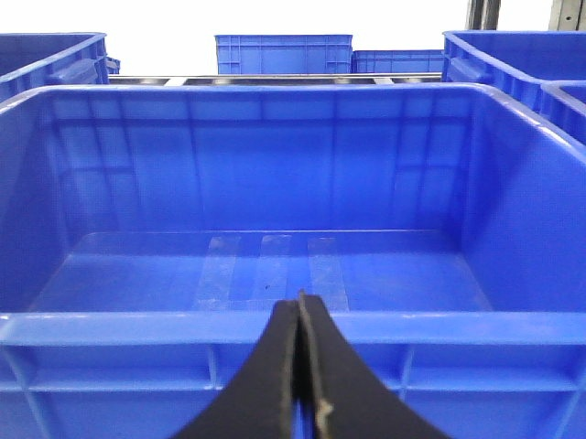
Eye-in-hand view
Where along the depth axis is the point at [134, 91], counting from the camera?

0.411 m

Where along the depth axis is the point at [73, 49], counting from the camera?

0.564 m

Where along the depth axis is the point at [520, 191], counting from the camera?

0.339 m

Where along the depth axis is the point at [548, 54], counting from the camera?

0.643 m

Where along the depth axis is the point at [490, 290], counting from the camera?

0.380 m

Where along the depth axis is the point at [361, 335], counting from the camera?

0.152 m

